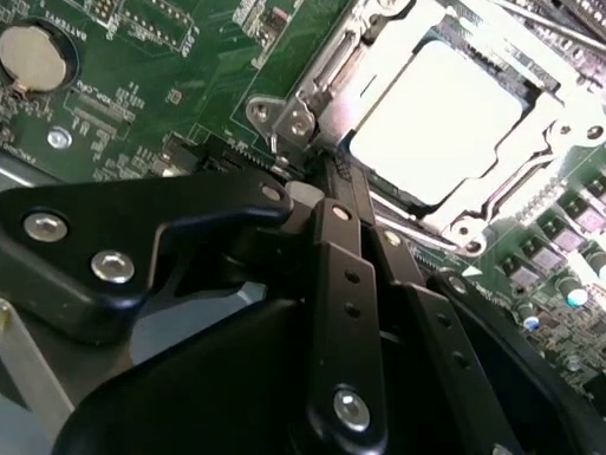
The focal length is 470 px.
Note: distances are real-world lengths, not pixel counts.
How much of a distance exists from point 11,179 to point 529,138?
0.573ft

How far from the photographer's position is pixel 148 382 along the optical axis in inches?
2.54

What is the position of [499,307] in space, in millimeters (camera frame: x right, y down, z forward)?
(81, 33, 194)

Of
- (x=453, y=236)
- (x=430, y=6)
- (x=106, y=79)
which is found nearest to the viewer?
(x=430, y=6)

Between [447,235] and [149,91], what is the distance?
11.4cm

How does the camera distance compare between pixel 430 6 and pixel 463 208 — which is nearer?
pixel 430 6

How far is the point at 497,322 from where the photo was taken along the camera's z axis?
0.366 ft

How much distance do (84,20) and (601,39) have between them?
15.5 centimetres

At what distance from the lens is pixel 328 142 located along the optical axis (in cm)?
15.0

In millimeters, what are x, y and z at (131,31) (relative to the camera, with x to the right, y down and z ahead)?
(-52, -60, 139)

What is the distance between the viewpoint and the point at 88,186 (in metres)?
0.087

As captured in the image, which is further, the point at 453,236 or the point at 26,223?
the point at 453,236

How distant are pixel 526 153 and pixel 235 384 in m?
0.126

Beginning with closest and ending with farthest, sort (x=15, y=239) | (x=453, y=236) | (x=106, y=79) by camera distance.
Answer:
(x=15, y=239), (x=106, y=79), (x=453, y=236)

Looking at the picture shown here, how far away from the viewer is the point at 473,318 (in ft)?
0.359

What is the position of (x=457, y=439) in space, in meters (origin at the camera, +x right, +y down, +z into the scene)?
(0.023, 0.031, 0.070)

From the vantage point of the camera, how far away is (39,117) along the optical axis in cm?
15.6

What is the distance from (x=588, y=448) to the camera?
3.28 inches

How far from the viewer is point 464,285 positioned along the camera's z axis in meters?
0.122

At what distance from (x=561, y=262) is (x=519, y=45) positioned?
0.090m

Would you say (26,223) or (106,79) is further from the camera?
(106,79)

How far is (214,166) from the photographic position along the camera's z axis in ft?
0.491

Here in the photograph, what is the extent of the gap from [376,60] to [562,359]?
0.165m
